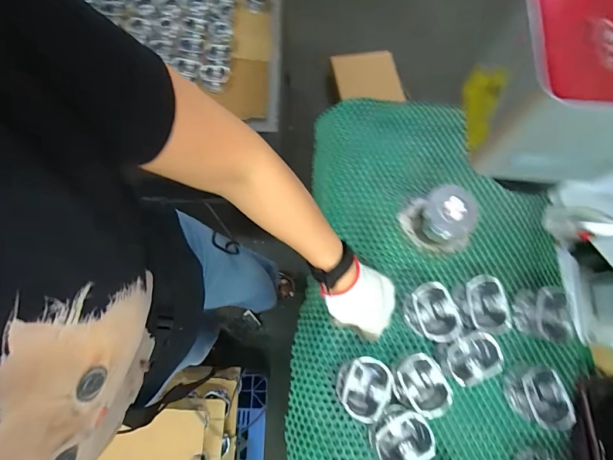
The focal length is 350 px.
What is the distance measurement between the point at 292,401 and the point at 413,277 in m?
0.265

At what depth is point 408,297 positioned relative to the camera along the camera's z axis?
0.515 meters

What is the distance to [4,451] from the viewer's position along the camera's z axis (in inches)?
6.83

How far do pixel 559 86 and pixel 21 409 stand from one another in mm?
351

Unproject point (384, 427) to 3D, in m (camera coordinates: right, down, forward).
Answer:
(0.100, 0.254, 0.446)

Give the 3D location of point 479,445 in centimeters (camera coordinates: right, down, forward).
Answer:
(24.0, 29.9, 48.0)

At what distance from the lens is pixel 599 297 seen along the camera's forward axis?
53.8 cm

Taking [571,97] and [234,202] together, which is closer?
[571,97]

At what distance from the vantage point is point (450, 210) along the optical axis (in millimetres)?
495

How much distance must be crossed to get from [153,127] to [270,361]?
1.104 metres

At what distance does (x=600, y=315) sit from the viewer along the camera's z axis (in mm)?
536

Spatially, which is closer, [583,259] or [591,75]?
[591,75]

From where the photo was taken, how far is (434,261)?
54.9cm

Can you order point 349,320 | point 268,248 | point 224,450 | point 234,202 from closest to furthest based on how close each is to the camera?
1. point 234,202
2. point 349,320
3. point 224,450
4. point 268,248

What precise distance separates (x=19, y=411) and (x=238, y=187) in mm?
203

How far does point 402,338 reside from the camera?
0.512 metres

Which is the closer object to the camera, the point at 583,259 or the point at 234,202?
the point at 234,202

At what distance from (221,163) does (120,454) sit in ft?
2.751

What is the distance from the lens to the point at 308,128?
4.590 ft

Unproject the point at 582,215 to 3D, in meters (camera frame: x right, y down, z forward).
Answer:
(0.284, -0.015, 0.356)

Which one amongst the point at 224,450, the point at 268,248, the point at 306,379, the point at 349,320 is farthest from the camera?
the point at 268,248

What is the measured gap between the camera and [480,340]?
0.483m

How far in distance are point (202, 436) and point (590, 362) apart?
79.3 centimetres
